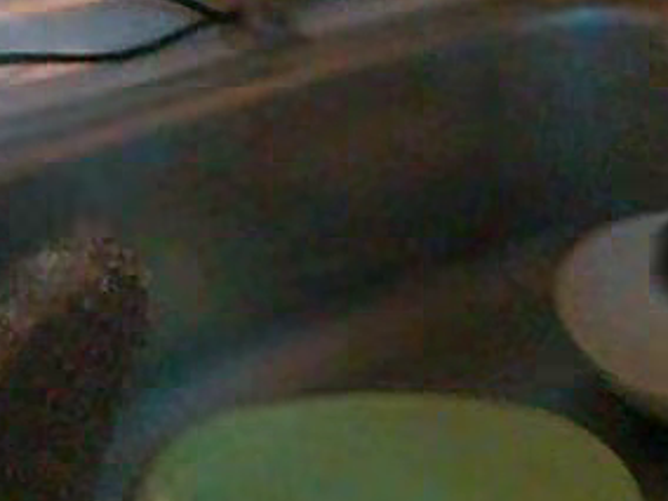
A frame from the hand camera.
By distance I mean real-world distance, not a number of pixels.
The Euclidean distance from point (15, 95) to point (196, 57) measures 9.8 centimetres.
Looking through the camera, point (504, 259) is about 60.5 centimetres away.
The photo places point (530, 15) at a depth of 56.9 centimetres.
Point (506, 64) has a depth from the camera of 56.9 centimetres.
The camera depth at point (163, 485) is 47.3 centimetres.
In this image, the depth of point (196, 57) is roughly 52.5 centimetres.
The distance from the camera to point (15, 95) comes out to 48.5 centimetres.
The camera sees point (337, 448) at a depth of 49.1 centimetres.
